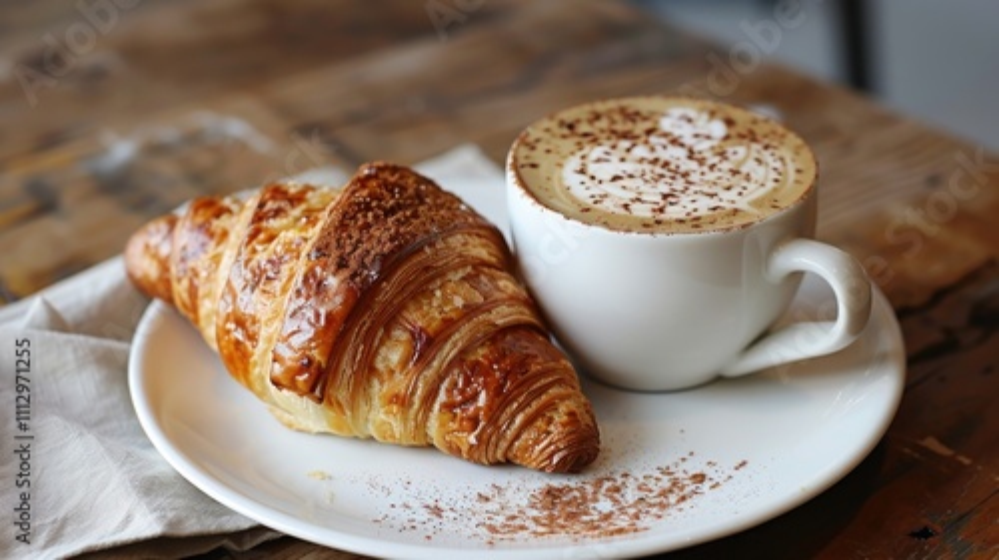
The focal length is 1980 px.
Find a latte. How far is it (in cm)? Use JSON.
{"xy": [664, 165], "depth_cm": 61.2}
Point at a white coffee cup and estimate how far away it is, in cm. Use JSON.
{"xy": [682, 293], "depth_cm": 58.7}
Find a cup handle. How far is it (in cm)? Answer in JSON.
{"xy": [816, 331], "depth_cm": 60.3}
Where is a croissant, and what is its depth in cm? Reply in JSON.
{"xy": [372, 319], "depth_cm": 57.3}
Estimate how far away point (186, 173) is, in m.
0.799
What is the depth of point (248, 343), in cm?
59.3
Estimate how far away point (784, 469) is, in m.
0.573
